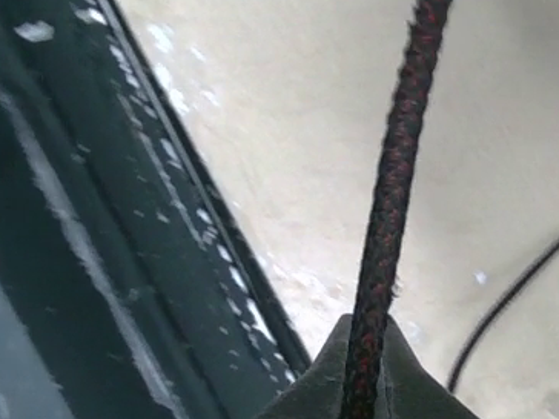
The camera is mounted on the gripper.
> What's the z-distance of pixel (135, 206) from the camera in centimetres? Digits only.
34.8
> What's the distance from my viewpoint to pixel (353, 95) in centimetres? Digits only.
33.4
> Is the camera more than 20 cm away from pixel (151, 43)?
Yep.
